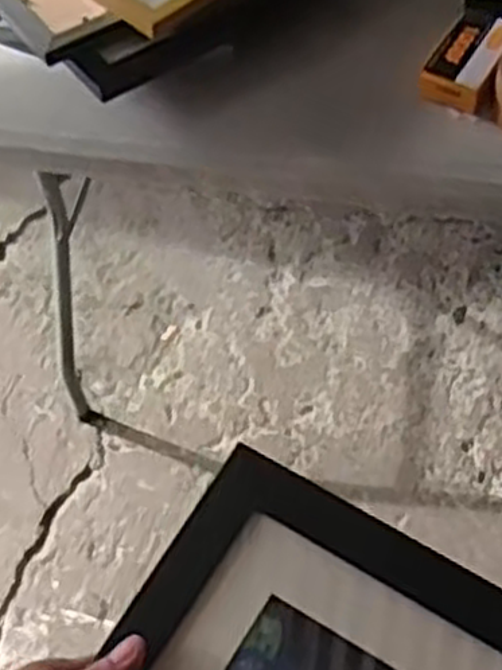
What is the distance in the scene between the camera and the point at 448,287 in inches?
68.25

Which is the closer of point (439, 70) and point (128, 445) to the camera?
point (439, 70)

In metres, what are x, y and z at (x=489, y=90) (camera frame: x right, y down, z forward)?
(0.233, -0.238, 0.970)

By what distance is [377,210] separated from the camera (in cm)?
183.1

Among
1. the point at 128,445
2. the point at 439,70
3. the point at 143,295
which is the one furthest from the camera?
the point at 143,295

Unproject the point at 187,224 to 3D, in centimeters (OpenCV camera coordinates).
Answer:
(-11.3, -20.1, 184.5)

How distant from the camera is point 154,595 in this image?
0.492 m

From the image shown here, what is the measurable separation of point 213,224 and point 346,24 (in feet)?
2.596

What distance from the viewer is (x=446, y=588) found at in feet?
1.540

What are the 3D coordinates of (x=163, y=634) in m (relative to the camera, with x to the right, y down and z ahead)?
(-0.043, 0.147, 0.483)

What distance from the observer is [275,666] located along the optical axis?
0.469m

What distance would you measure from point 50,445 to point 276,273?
0.493 m

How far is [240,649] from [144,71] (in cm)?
64.3

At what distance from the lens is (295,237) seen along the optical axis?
1.817 m

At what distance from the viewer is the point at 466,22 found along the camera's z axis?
1013mm

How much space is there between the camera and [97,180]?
186.5 cm

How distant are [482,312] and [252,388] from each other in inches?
16.62

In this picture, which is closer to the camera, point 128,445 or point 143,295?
point 128,445

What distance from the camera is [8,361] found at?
171.7 cm

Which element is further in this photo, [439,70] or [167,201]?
[167,201]

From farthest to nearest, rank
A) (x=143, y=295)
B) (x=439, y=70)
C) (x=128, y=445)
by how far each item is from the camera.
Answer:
(x=143, y=295) → (x=128, y=445) → (x=439, y=70)

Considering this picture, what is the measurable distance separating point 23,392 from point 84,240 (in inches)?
12.73

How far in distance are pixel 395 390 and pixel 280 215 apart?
0.419 m
